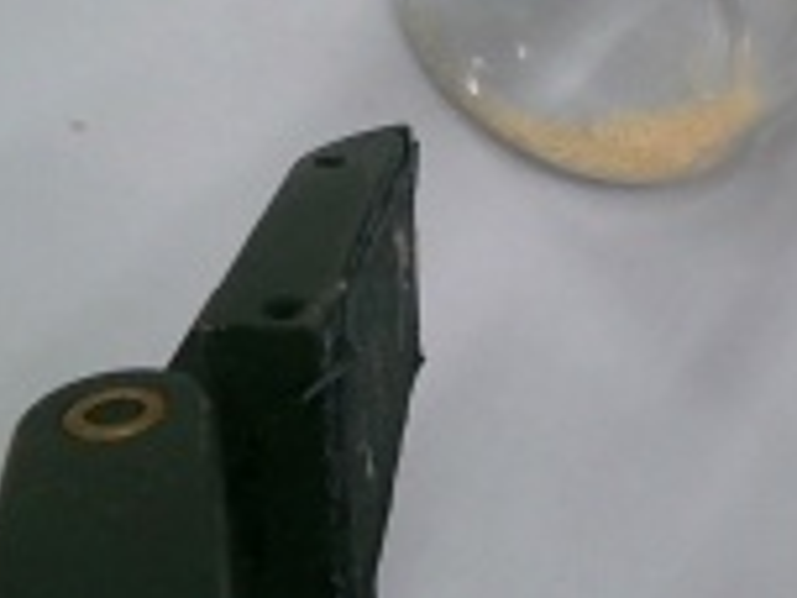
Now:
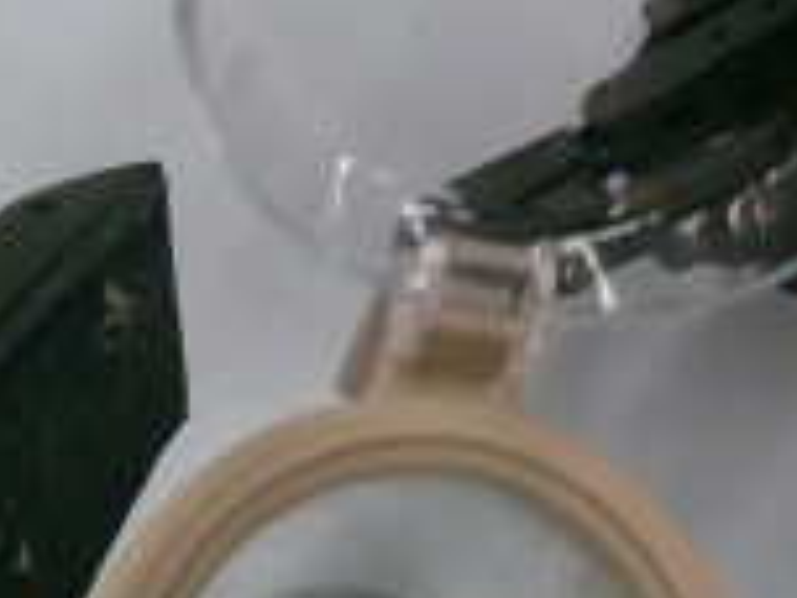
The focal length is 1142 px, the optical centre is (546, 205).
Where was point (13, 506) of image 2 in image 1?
on the gripper
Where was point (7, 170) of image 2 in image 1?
out of view
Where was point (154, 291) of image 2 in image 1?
on the gripper
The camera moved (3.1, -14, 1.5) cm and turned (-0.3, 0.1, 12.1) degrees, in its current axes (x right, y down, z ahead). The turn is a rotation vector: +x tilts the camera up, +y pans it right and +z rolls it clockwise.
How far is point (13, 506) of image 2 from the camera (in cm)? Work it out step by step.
Same point in image 1: it moves with the camera, so can't triangulate
Depth by eye ≈ 7.3 cm
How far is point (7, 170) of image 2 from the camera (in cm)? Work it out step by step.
Same point in image 1: out of view, so can't triangulate
Depth by eye ≈ 24.4 cm
